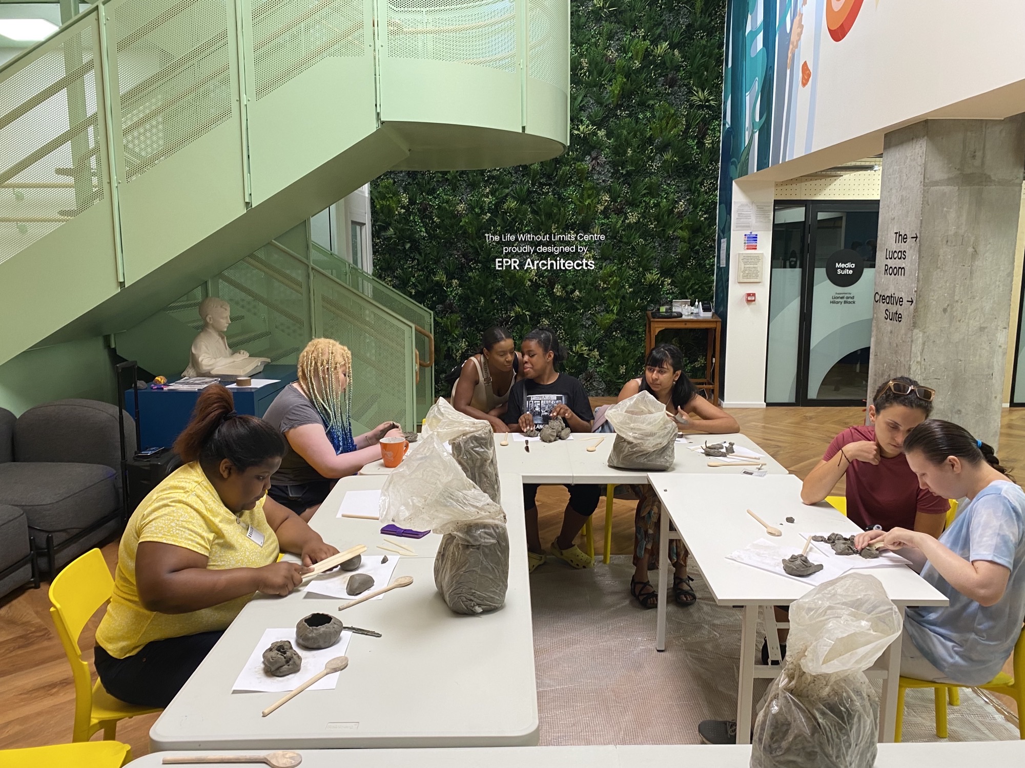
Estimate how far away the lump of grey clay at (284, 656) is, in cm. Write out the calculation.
Edges: (262, 658), (301, 658)
Physical size parallel to the image plane ≈ 8.7 cm
Size in the image = 301 − 262 = 39 px
Focal length ≈ 760 px
Depth = focal length × physical size ÷ size in the image = 760 × 8.7 ÷ 39 = 169.5 cm
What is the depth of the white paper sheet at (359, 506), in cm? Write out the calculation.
Edges: (337, 511), (379, 511)
Physical size parallel to the image plane ≈ 15.6 cm
Size in the image = 379 − 337 = 42 px
Depth = focal length × physical size ÷ size in the image = 760 × 15.6 ÷ 42 = 282.3 cm
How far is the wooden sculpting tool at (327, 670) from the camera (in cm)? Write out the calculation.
Edges: (261, 712), (348, 658)
Physical size parallel to the image plane ≈ 22.8 cm
Size in the image = √((348 − 261)² + (712 − 658)²) = 102 px
Depth = focal length × physical size ÷ size in the image = 760 × 22.8 ÷ 102 = 169.9 cm
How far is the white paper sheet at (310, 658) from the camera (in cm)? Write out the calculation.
Edges: (232, 689), (351, 634)
Physical size parallel to the image plane ≈ 29.4 cm
Size in the image = √((351 − 232)² + (689 − 634)²) = 131 px
Depth = focal length × physical size ÷ size in the image = 760 × 29.4 ÷ 131 = 170.6 cm
